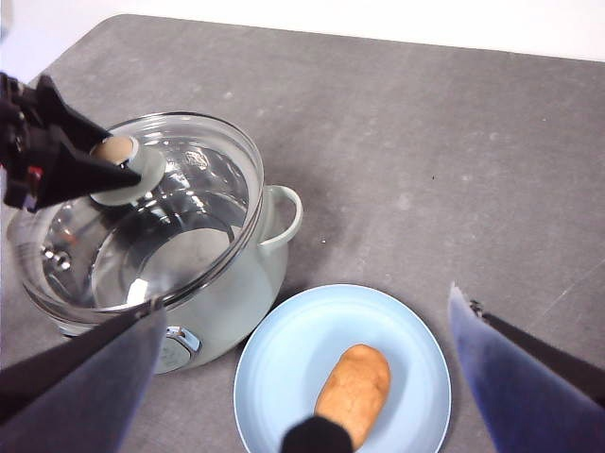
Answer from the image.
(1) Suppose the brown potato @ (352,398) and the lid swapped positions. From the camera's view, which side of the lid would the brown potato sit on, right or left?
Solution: Left
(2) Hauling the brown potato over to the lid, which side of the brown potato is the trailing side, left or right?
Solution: Right
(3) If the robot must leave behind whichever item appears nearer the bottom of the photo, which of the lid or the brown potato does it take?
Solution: The lid
